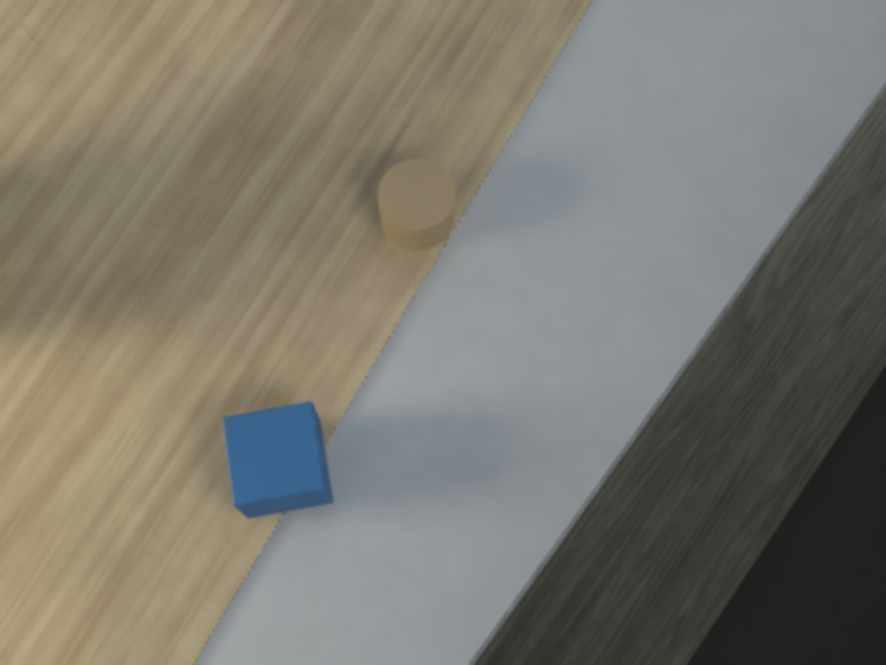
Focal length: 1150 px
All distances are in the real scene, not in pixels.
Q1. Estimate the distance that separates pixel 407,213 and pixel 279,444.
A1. 11.7cm

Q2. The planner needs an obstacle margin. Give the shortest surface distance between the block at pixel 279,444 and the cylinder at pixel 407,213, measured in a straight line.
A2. 8.8cm

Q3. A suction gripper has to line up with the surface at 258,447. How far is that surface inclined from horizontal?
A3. 0°

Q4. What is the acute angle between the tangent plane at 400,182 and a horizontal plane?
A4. 0°

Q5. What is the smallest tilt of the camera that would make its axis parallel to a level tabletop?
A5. 73°

